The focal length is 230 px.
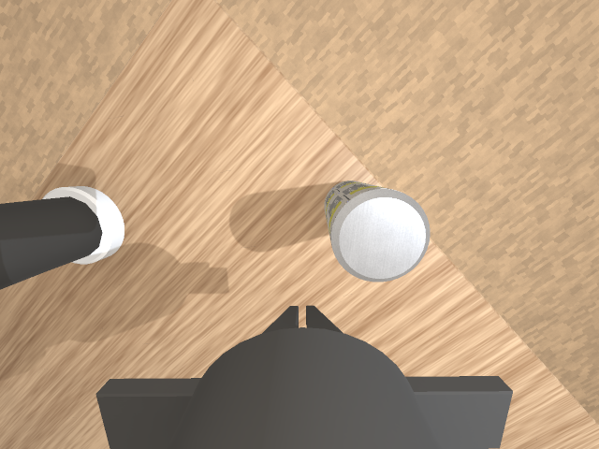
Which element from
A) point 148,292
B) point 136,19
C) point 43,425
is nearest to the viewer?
point 148,292

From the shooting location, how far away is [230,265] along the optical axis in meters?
0.28

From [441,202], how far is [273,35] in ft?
3.39

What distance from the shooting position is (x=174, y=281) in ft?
0.95

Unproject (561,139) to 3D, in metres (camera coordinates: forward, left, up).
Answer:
(0.988, -1.104, 0.357)

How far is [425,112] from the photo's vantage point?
39.49 inches

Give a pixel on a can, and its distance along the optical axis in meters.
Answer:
[375,230], 0.124 meters

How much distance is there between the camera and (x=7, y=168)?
1.20 m

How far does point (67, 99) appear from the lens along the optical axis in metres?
1.10

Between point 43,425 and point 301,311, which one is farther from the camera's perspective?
point 43,425

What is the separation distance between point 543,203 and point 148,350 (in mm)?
1511

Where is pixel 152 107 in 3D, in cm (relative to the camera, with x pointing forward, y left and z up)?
(24.7, 15.6, 12.4)

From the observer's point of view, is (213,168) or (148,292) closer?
(213,168)

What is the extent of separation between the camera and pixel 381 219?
0.400 ft

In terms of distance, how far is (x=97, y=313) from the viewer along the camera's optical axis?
310mm

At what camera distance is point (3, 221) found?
183 millimetres

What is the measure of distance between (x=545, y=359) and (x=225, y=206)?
1803 mm

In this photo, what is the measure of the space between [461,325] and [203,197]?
1.098 ft
